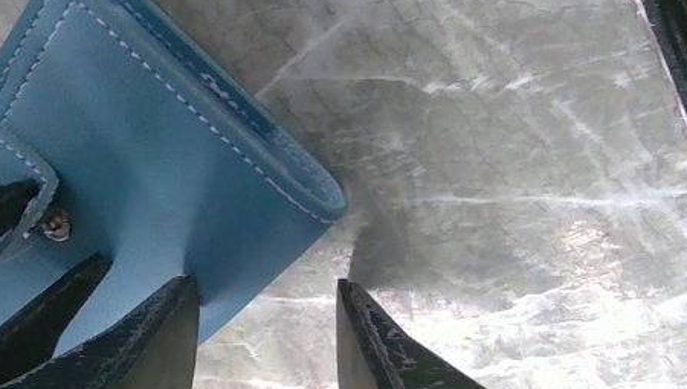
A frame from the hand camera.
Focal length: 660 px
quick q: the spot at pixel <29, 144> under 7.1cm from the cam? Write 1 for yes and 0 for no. 0
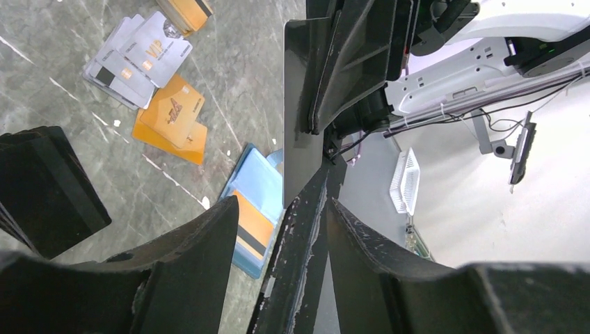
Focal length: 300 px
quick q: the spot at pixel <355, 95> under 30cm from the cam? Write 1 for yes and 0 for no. 1
